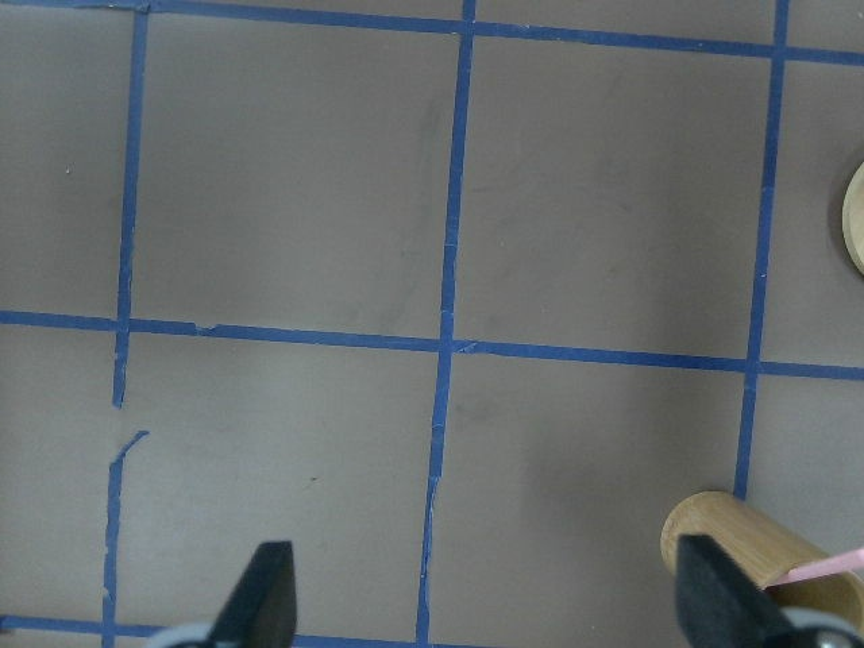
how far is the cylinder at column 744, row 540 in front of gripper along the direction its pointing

23.1 centimetres

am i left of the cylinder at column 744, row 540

yes

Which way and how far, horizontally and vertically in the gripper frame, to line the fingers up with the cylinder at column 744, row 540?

right: 18.6 centimetres, then down: 10.3 centimetres

